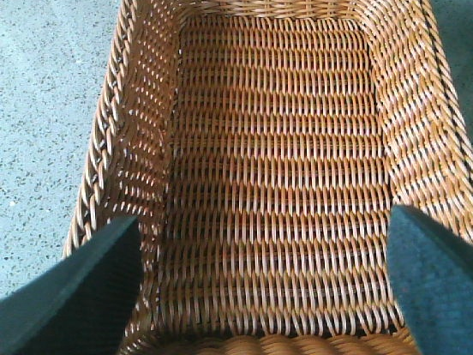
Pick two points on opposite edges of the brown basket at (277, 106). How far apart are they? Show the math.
Actual span ≈ 24.3 cm
Edges: (90, 148), (470, 148)
Span in pixels = 470 − 90 = 380 px
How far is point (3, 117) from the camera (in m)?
0.346
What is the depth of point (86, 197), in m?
0.244
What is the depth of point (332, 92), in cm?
35.8
